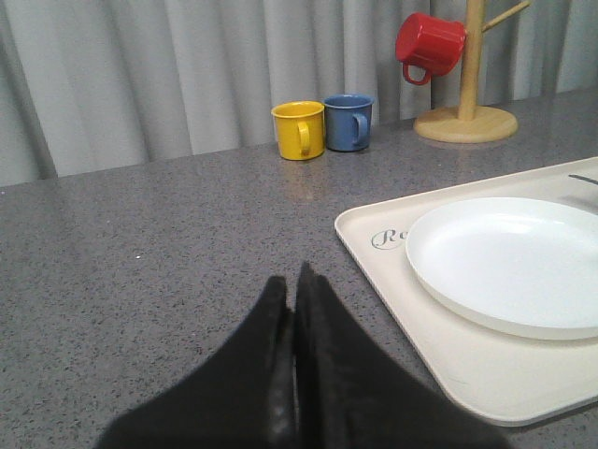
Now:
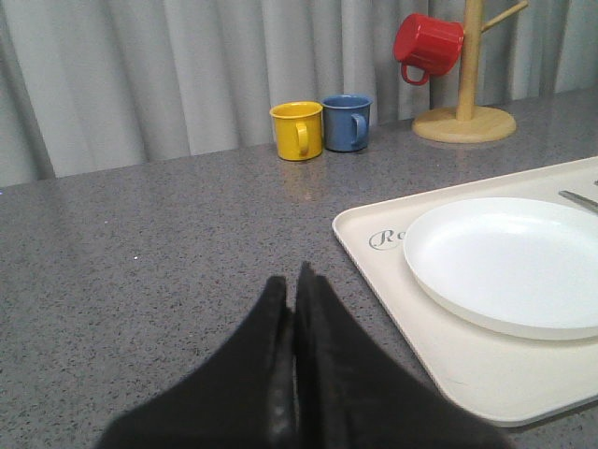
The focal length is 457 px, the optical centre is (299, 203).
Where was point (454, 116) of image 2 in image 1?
[456, 116]
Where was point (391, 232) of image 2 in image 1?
[393, 232]
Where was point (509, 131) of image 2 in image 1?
[511, 131]
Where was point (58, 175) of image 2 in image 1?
[60, 174]
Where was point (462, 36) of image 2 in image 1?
[464, 36]
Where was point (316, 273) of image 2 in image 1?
[316, 273]
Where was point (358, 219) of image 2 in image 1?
[360, 218]
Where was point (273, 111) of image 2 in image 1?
[274, 111]
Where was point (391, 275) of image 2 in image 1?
[394, 275]
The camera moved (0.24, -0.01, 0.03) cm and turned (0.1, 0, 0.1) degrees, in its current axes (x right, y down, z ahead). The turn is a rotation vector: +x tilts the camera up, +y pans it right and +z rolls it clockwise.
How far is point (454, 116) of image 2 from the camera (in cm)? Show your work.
In image 1: (456, 116)
Lens distortion: small
With the camera's turn undone = (456, 116) rotated by (-0.1, 0, -0.1) degrees = (456, 117)
Disparity in x = 456 - 454 = 2 px, too small to triangulate
Depth by eye ≈ 73.6 cm
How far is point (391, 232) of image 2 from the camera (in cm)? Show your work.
In image 1: (393, 232)
Lens distortion: small
With the camera's turn undone = (393, 232) rotated by (-0.1, 0, -0.1) degrees = (393, 233)
Disparity in x = 393 - 391 = 2 px, too small to triangulate
Depth by eye ≈ 45.8 cm
